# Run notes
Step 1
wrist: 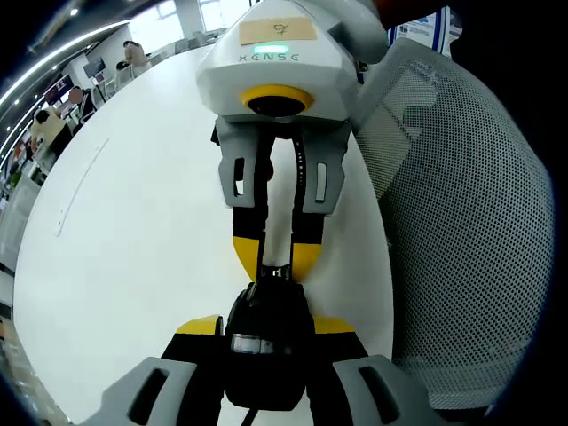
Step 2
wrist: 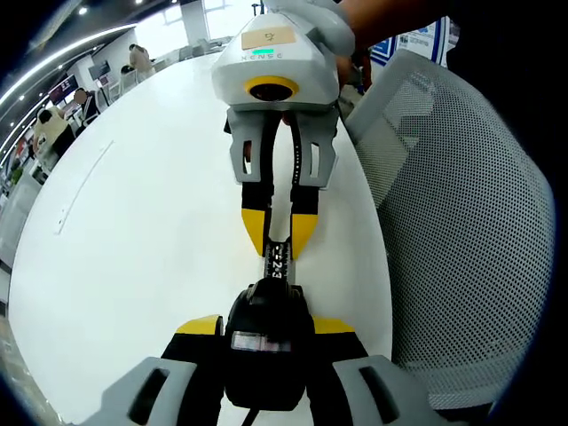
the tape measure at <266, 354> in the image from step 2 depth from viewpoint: 6.8 centimetres
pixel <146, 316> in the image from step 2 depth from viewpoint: 15.1 centimetres
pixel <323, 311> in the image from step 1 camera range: 15.3 centimetres
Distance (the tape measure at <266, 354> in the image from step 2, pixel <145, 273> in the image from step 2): 18.0 centimetres
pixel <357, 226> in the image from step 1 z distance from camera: 18.8 centimetres
